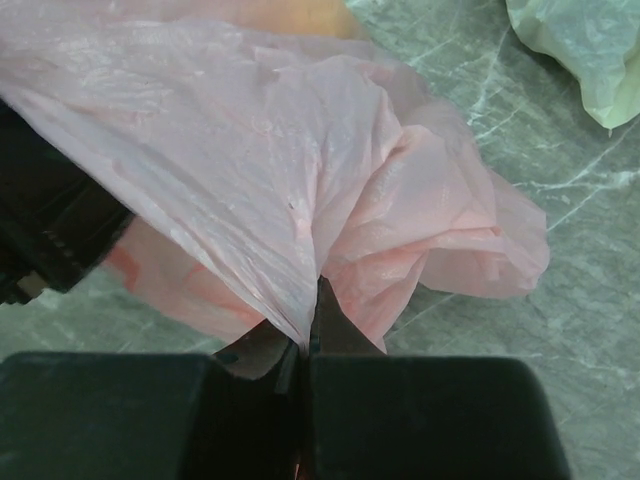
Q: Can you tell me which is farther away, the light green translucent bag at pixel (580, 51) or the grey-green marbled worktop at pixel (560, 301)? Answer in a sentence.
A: Ranking the light green translucent bag at pixel (580, 51) and the grey-green marbled worktop at pixel (560, 301) by depth, the farther comes out as the grey-green marbled worktop.
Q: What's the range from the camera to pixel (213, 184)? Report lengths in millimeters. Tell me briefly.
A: The camera is separated from pixel (213, 184) by 141 mm.
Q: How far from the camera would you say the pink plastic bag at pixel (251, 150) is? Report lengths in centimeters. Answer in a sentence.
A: The distance between the lens and the pink plastic bag at pixel (251, 150) is 15.5 cm.
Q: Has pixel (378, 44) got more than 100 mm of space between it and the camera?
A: yes
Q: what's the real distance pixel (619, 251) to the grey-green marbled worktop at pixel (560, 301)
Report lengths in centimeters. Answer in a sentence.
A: Between pixel (619, 251) and the grey-green marbled worktop at pixel (560, 301), the distance is 6.8 cm.
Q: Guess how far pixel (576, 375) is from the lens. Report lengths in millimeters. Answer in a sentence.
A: From the viewpoint of this photo, pixel (576, 375) is 332 mm away.
